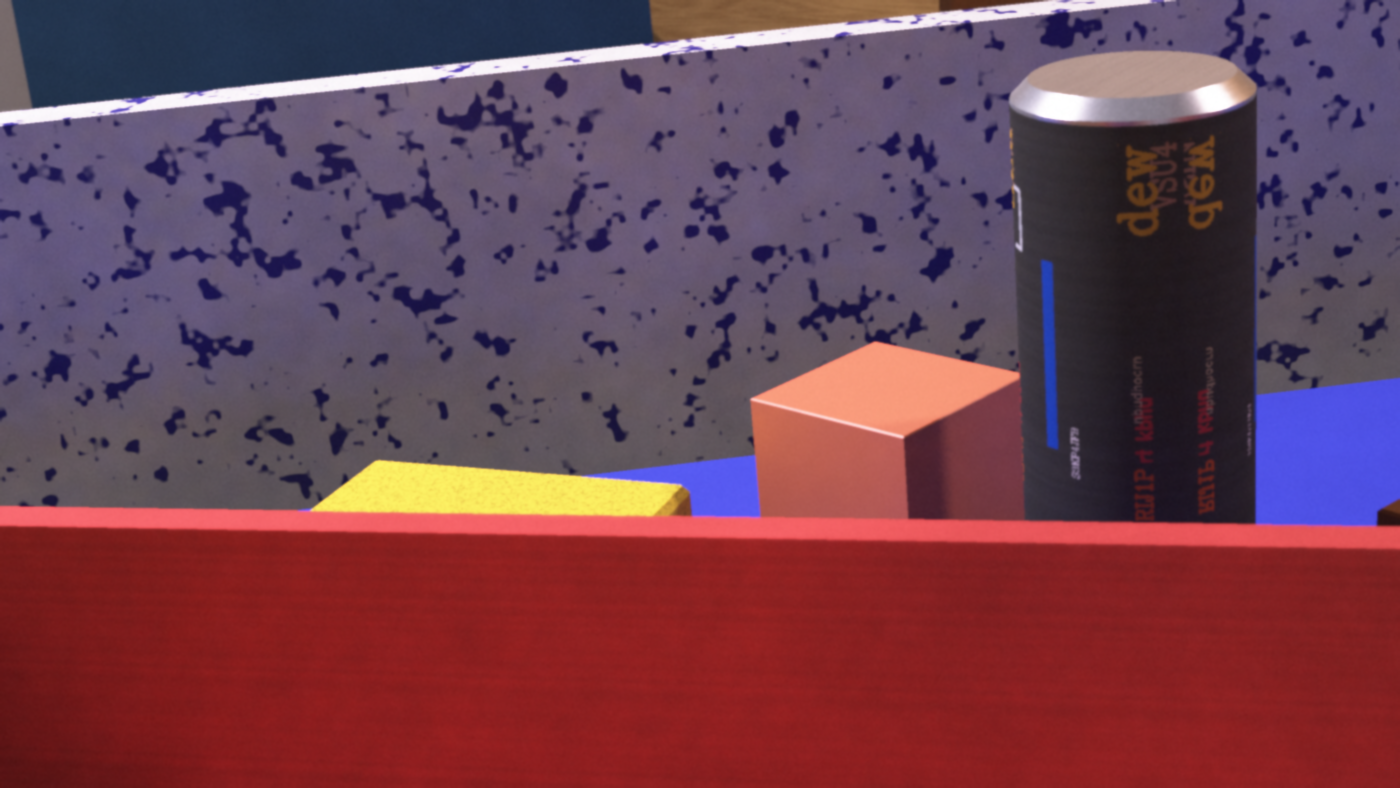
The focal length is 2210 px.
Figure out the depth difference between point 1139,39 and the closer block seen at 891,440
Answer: roughly 17.9 centimetres
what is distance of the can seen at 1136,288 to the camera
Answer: roughly 47.0 centimetres
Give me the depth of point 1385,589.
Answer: roughly 38.7 centimetres
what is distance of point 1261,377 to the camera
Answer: roughly 74.7 centimetres
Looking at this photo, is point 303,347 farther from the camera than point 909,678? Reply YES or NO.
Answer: YES
